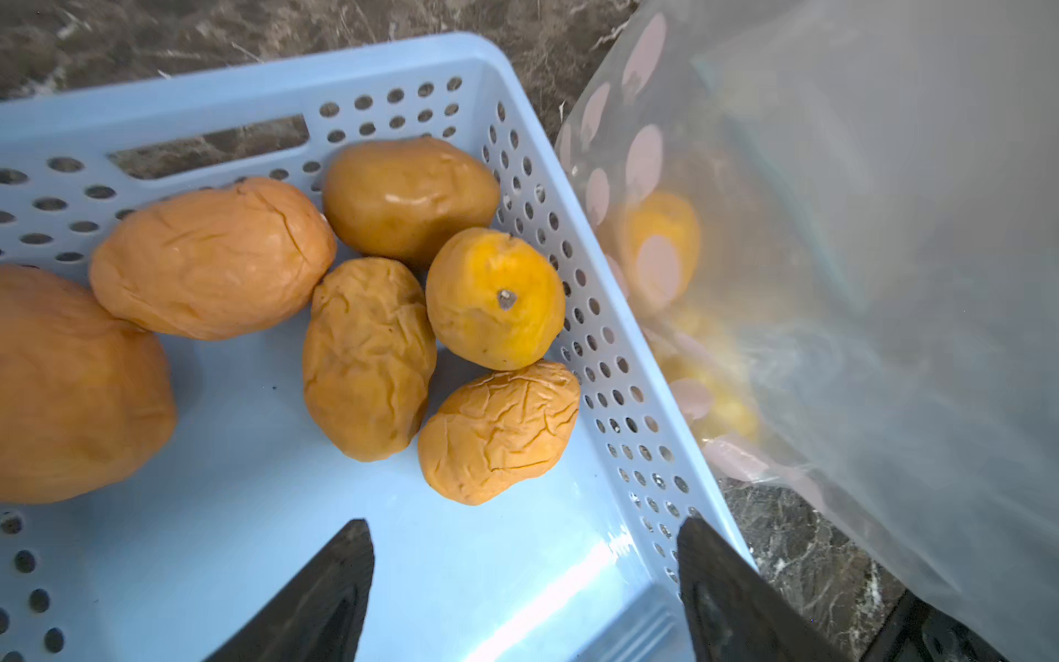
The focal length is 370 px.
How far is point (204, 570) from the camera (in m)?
0.167
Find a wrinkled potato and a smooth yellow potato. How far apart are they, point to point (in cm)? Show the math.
Wrinkled potato: pixel (494, 437), depth: about 17.2 cm
Smooth yellow potato: pixel (406, 191), depth: about 17.3 cm
Gap across the image: about 11.5 cm
Depth gap = 17.3 - 17.2 = 0.1 cm
Total distance = sqrt(gap across the image^2 + depth gap^2) = sqrt(11.5^2 + 0.1^2) = 11.5 cm
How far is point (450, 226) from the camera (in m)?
0.189
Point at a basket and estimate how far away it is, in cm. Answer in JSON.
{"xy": [141, 569], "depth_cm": 16.0}
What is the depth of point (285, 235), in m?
0.156
